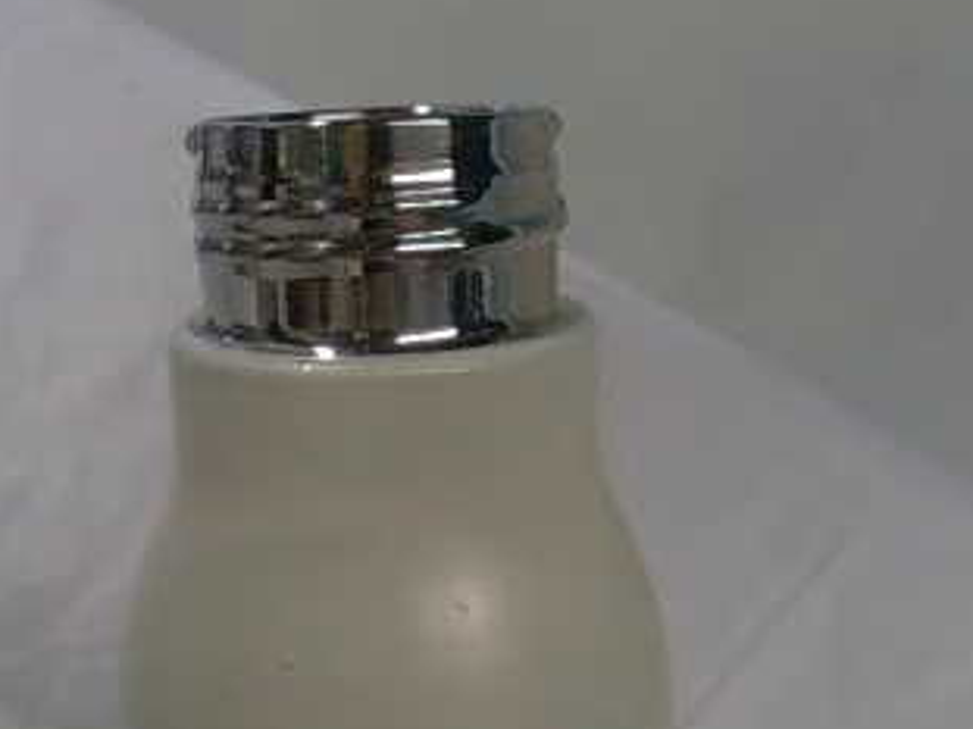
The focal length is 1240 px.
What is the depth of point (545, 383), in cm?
12.5
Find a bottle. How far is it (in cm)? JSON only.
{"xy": [395, 680], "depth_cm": 12.2}
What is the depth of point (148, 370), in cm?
62.5
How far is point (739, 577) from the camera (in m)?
0.51
